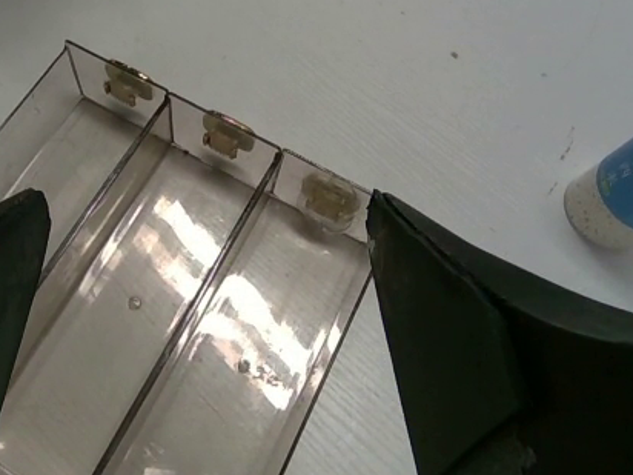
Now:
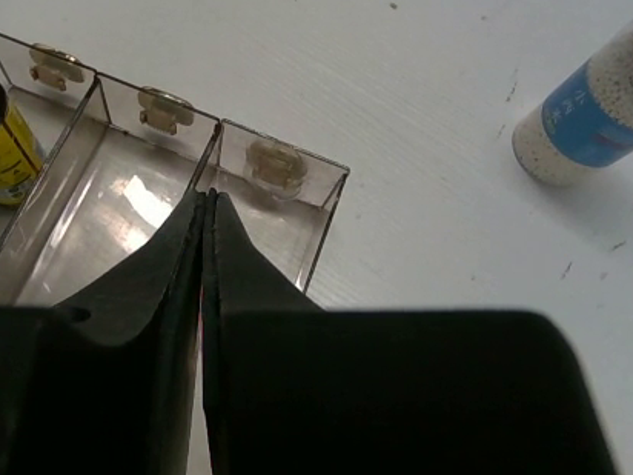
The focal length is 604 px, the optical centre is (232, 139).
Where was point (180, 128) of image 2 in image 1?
[240, 153]
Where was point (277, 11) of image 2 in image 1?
[340, 50]
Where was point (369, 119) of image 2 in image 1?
[422, 163]
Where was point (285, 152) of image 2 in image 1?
[340, 187]
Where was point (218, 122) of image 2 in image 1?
[279, 150]
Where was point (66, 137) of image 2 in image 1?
[134, 151]
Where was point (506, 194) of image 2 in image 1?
[554, 251]
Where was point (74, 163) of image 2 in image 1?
[134, 178]
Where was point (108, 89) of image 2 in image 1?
[176, 109]
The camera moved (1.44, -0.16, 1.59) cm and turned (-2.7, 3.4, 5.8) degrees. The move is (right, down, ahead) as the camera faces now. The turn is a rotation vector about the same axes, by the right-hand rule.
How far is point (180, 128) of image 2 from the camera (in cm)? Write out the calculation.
In image 1: (240, 153)
Lens distortion: small
Corrected for the turn = (240, 153) rotated by (2.7, -3.4, -5.8) degrees = (204, 126)
Disparity in x = 204 - 180 = 24 px
Pixels from centre = 204 - 232 = -28 px
Depth = (focal length * move right - pixels from centre * move ahead) / disparity = (604 * 1.44 - (-28) * 1.59) / 24 = (869.76 - (-44.52)) / 24 = 914.28 / 24 = 38.1 cm
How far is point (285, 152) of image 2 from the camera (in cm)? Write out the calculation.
In image 1: (340, 187)
Lens distortion: small
Corrected for the turn = (340, 187) rotated by (2.7, -3.4, -5.8) degrees = (306, 149)
Disparity in x = 306 - 285 = 21 px
Pixels from centre = 306 - 232 = 74 px
Depth = (focal length * move right - pixels from centre * move ahead) / disparity = (604 * 1.44 - 74 * 1.59) / 21 = (869.76 - 117.66) / 21 = 752.1 / 21 = 35.8 cm
